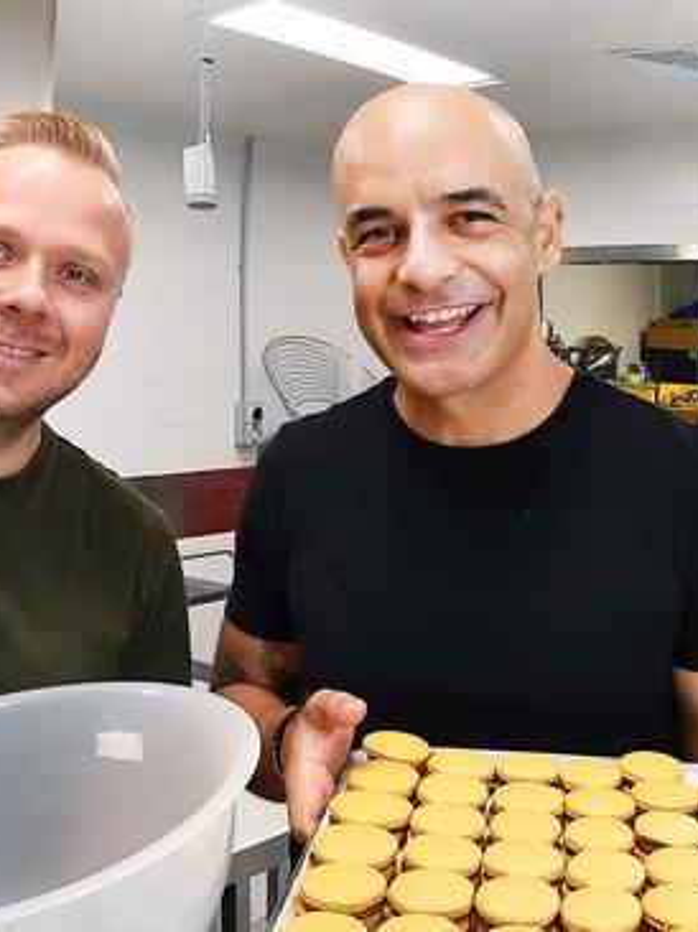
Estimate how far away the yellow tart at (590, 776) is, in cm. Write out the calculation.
Edges: (558, 776), (621, 772)
Real span ≈ 5.7 cm
Span in the image = √((621 − 558)² + (776 − 772)²) = 63 px
Focal length ≈ 1090 px
Distance = focal length × real span ÷ span in the image = 1090 × 5.7 ÷ 63 = 98.6 cm
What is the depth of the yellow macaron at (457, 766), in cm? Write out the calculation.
Edges: (426, 760), (494, 771)
Real span ≈ 6.4 cm
Span in the image = √((494 − 426)² + (771 − 760)²) = 69 px
Distance = focal length × real span ÷ span in the image = 1090 × 6.4 ÷ 69 = 101.1 cm
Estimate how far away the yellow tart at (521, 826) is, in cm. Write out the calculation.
Edges: (489, 824), (561, 829)
Real span ≈ 6.1 cm
Span in the image = √((561 − 489)² + (829 − 824)²) = 72 px
Distance = focal length × real span ÷ span in the image = 1090 × 6.1 ÷ 72 = 92.3 cm
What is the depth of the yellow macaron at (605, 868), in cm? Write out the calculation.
Edges: (566, 868), (645, 875)
Real span ≈ 6.2 cm
Span in the image = √((645 − 566)² + (875 − 868)²) = 79 px
Distance = focal length × real span ÷ span in the image = 1090 × 6.2 ÷ 79 = 85.5 cm
